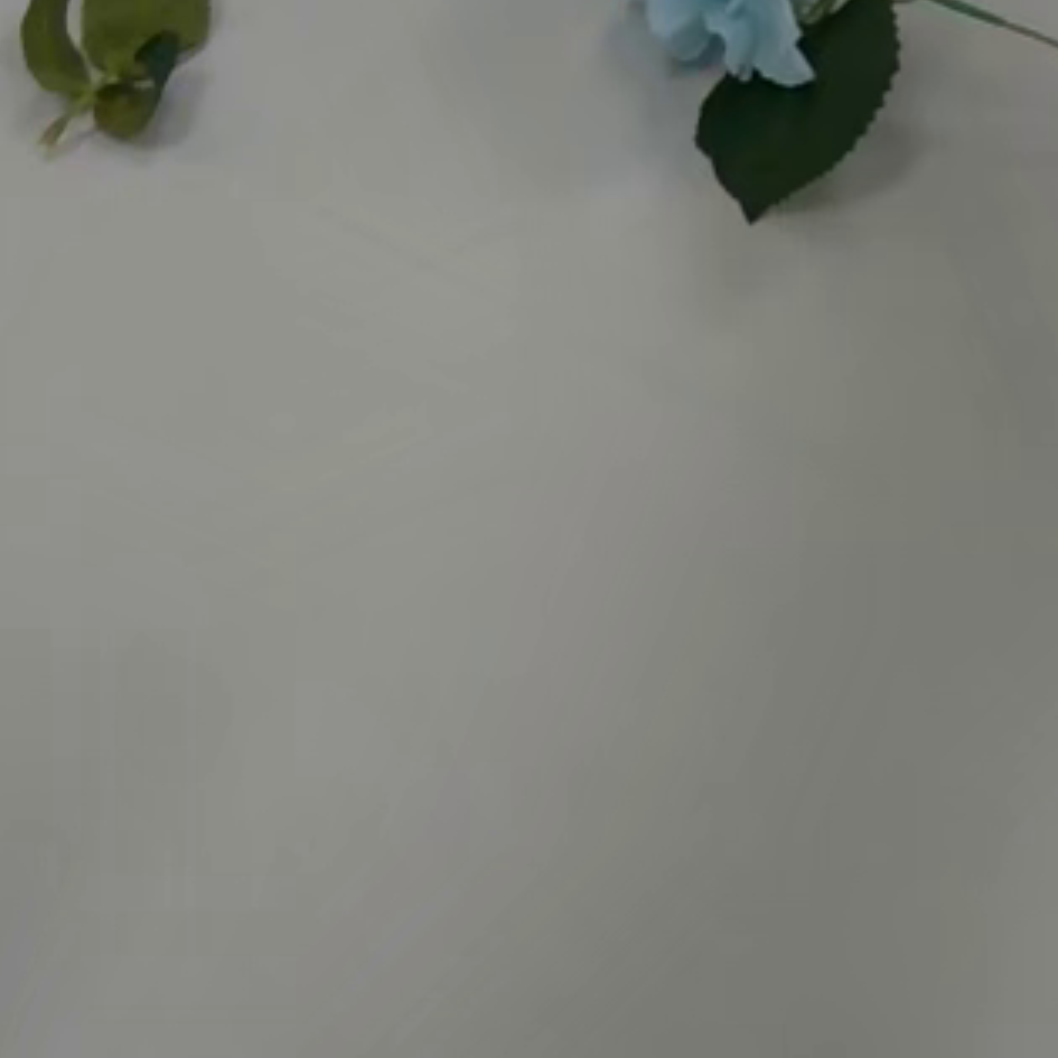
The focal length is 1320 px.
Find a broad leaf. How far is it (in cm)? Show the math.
Pixel: (764, 146)
Edges: (714, 167), (898, 44)
Size in pixels = sqrt((898 - 714)^2 + (167 - 44)^2) = 221 px
True size ≈ 8.5 cm
Depth = focal length * true size / size in pixels = 1320 * 8.5 / 221 = 50.8 cm
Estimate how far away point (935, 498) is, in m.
0.48
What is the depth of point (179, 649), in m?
0.38
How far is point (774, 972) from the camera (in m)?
0.38
